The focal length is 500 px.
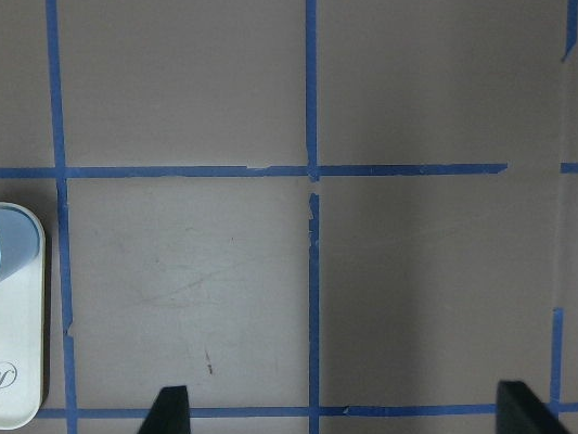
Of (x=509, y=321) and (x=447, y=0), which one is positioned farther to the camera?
(x=509, y=321)

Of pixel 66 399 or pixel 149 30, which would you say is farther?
pixel 66 399

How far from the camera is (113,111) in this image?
18.70 inches

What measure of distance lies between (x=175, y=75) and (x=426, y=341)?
351 millimetres

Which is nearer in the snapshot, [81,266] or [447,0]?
[447,0]

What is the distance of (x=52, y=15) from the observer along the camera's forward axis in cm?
46.7

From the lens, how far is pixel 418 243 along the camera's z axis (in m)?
0.483

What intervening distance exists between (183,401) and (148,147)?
0.371m

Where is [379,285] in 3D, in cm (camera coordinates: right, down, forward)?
(8.8, 6.7, 48.8)

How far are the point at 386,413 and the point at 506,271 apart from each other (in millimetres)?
184

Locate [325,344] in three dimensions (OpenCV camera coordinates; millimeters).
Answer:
(36, 125, 495)

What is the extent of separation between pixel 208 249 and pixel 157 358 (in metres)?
0.121

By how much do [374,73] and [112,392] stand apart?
401 mm

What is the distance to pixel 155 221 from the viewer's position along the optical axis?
1.592 ft

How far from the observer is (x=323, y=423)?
503mm

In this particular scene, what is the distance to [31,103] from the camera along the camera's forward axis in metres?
0.475

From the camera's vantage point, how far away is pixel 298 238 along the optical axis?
48.4cm

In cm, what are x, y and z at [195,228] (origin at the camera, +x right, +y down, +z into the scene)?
(-8.9, 1.1, 48.5)

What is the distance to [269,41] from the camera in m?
0.466

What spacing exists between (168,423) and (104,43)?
0.426 metres

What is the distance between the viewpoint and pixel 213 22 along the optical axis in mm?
465
